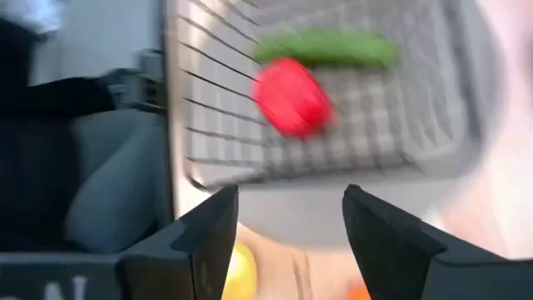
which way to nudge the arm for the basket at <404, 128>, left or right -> Right.
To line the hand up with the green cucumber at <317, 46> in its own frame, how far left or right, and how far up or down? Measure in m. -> The gripper should go 0.045 metres right and 0.057 metres up.
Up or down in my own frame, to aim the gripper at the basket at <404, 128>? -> In the end effector's frame, the vertical direction toward the basket at <404, 128> is down.
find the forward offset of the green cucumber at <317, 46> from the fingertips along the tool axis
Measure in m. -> 0.214 metres more.
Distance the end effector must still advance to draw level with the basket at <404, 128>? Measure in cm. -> 18.7 centimetres from the fingertips.
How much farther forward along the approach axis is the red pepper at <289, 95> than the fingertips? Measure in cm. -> 17.6 centimetres along the approach axis.
